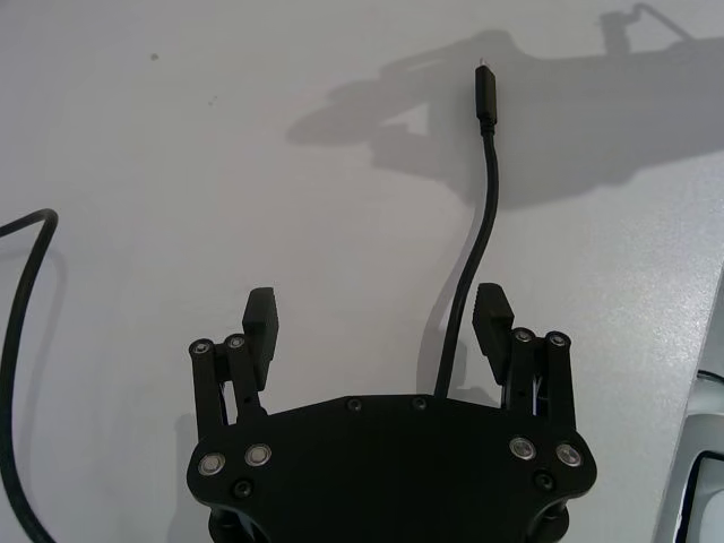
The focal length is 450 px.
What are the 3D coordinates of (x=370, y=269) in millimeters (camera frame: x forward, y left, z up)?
(264, -6, 2)

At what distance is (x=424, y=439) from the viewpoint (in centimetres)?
10.8

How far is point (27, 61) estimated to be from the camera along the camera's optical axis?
1.202 feet

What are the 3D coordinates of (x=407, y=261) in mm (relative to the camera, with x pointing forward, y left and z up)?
(265, -28, 7)

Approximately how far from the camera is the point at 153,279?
272mm

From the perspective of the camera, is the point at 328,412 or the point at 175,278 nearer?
the point at 328,412

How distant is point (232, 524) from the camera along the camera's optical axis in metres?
0.101

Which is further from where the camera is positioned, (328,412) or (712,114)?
(712,114)

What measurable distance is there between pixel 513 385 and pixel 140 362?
0.202 m

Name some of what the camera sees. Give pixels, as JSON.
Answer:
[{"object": "cable", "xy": [488, 203]}]

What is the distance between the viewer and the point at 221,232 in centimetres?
28.1

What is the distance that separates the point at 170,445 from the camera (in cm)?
22.2

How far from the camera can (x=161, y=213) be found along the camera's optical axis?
0.291 metres

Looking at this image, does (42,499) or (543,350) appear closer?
(543,350)

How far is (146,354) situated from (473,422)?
0.664 ft

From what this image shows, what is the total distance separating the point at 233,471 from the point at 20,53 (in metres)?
0.438

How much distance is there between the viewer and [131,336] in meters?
0.256

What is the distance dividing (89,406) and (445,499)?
218 millimetres
